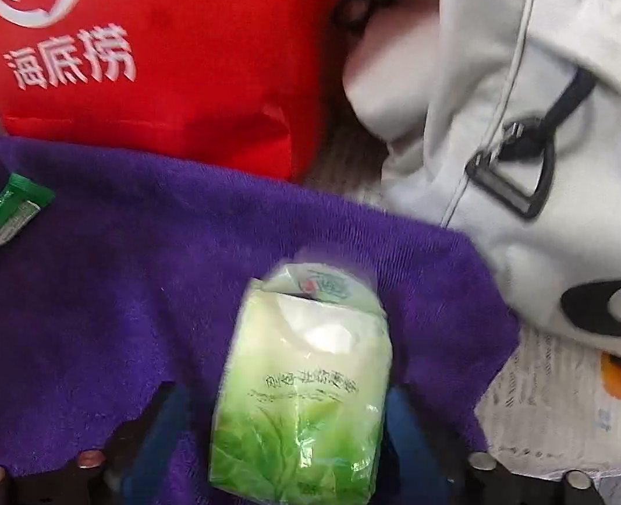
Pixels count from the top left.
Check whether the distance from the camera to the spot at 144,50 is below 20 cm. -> Yes.
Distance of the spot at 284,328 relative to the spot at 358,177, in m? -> Approximately 0.113 m.
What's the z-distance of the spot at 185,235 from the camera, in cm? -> Approximately 16.4 cm.
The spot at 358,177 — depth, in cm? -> Approximately 20.3 cm.
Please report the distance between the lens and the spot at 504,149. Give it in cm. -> Approximately 11.5 cm.
